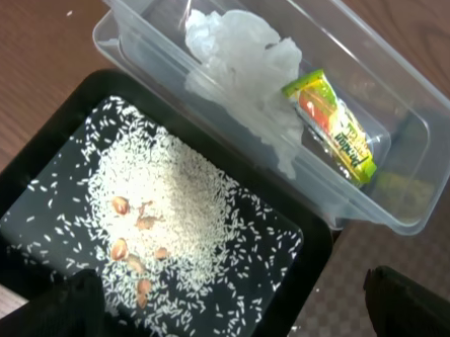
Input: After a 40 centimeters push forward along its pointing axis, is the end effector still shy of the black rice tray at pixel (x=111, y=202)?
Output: nope
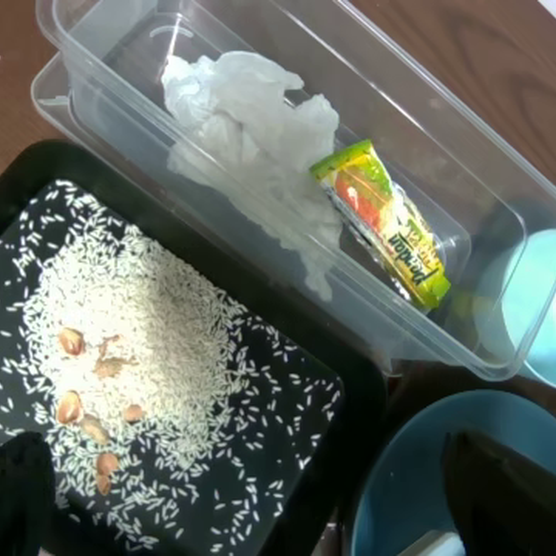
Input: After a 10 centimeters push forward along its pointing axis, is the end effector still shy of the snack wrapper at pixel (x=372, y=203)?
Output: yep
